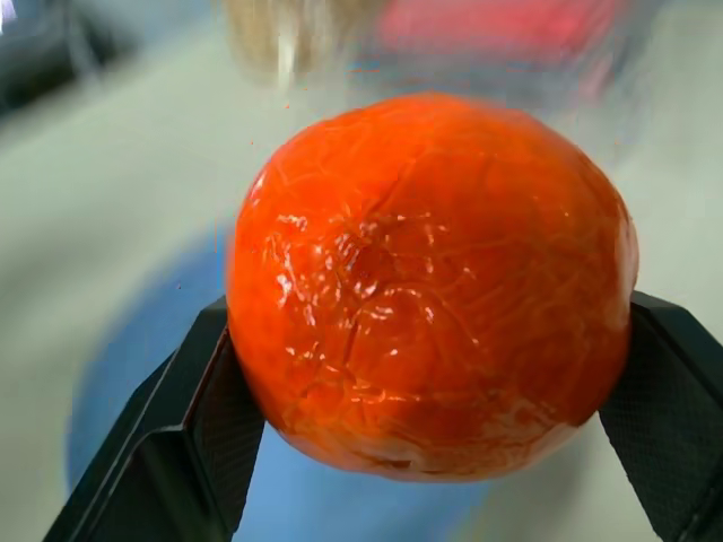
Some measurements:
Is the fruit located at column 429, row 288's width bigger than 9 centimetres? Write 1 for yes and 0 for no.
0
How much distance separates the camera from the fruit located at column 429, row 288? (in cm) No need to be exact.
6 centimetres
